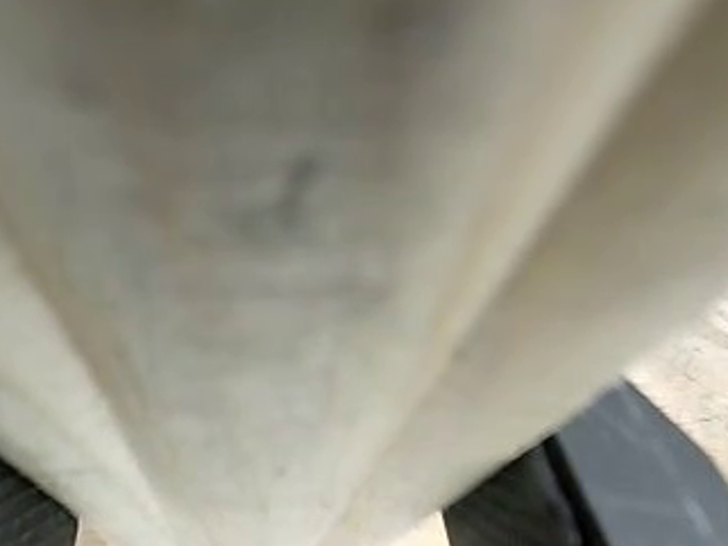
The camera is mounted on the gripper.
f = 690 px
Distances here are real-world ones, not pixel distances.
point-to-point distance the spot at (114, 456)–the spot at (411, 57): 4 cm
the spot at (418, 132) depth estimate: 4 cm
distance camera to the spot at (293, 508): 7 cm
